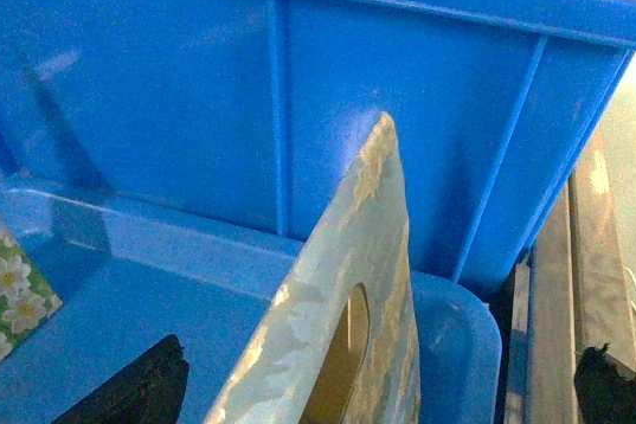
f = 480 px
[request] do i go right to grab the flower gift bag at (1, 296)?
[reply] No.
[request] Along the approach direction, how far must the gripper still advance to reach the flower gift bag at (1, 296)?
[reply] 10.7 centimeters.
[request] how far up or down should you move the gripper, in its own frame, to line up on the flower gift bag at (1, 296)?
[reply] Down by 6.7 centimeters.
